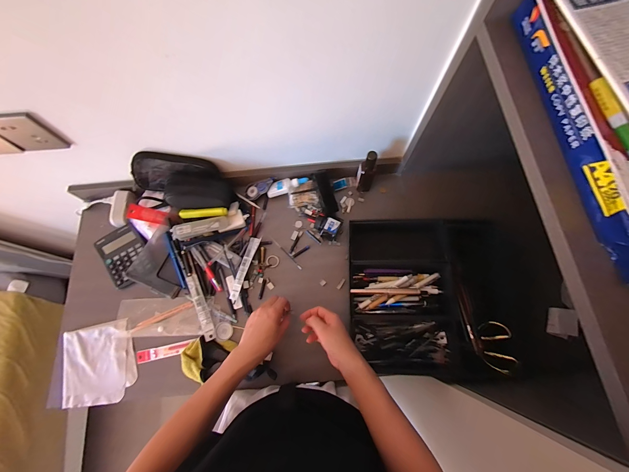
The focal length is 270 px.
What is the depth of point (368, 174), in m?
0.634
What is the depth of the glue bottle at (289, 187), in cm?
69.5
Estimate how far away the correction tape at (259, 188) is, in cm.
69.2
